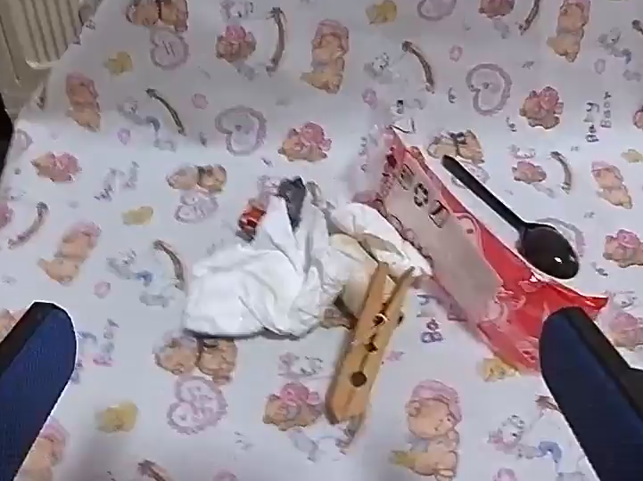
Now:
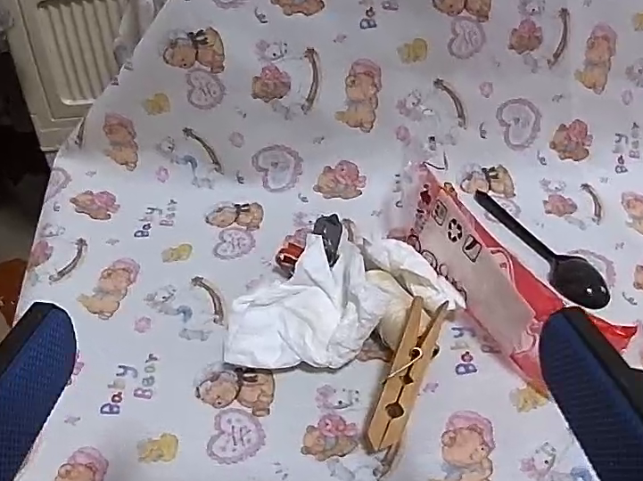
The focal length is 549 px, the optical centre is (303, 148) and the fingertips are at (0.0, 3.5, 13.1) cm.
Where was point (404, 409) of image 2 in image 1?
[368, 378]
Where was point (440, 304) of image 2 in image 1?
[405, 270]
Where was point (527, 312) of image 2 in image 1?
[495, 280]
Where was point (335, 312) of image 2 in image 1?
[298, 277]
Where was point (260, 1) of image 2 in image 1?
out of view
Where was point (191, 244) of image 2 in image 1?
[152, 207]
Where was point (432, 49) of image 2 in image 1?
[401, 11]
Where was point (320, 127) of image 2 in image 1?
[285, 89]
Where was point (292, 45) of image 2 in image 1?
[258, 5]
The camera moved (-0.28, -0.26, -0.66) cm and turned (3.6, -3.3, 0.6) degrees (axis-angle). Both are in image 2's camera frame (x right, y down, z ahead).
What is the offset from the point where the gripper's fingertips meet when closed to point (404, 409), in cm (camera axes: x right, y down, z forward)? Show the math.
Match in image 1: (368, 378)
Lens distortion: too large to triangulate
Depth by eye ≈ 20.2 cm
Right of the camera ≈ 4.1 cm
Down from the camera ≈ 10.6 cm
Offset = (right, down, depth) - fingertips = (4.1, 10.6, 20.2) - (0.0, 3.5, 13.1) = (4.1, 7.1, 7.1) cm
If I closed now, would that point be between the fingertips? no
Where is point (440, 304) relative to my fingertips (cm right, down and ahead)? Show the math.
Match in image 1: (405, 270)
Lens distortion: small
Corrected for the turn = (405, 270) rotated by (-3.6, 3.3, -0.6) degrees = (442, 307)
Disparity in y = 307 - 304 = 3 px, too small to triangulate
Depth by eye ≈ 24.9 cm
Right of the camera ≈ 6.5 cm
Down from the camera ≈ 7.4 cm
Offset = (right, down, depth) - fingertips = (6.5, 7.4, 24.9) - (0.0, 3.5, 13.1) = (6.5, 3.9, 11.8) cm
If I closed now, would that point be between the fingertips? no
